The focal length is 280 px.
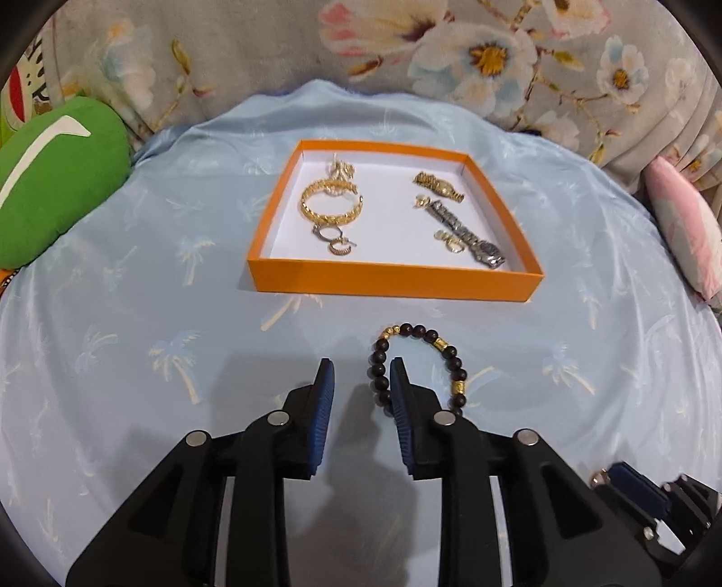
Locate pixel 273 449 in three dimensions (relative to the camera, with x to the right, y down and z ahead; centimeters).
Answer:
(-2.4, 4.3, 6.5)

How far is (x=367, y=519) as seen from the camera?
99 millimetres

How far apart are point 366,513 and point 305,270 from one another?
0.140m

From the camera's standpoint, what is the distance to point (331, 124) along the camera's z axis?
1.054 ft

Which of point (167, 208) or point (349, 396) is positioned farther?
point (167, 208)

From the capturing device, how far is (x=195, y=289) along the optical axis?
17.8cm

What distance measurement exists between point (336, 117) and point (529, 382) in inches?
14.24

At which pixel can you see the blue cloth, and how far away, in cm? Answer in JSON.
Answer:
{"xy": [134, 339], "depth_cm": 14.5}

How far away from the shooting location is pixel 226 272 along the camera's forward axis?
0.625ft

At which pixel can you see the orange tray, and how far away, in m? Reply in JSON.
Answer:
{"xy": [392, 282], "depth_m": 0.176}

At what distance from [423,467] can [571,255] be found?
0.947 feet

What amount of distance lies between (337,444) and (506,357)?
118 millimetres

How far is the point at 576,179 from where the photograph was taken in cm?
32.0

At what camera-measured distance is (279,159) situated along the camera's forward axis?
0.992 ft

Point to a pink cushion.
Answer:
(686, 230)

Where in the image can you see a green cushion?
[54,180]

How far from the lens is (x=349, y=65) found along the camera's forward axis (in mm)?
311

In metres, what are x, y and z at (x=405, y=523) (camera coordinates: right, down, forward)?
(0.021, 0.110, 0.098)

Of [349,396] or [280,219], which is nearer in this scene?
[349,396]

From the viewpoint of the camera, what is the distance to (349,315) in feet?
0.574

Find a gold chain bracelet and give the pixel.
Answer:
(332, 203)

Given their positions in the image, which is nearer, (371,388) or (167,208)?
(371,388)
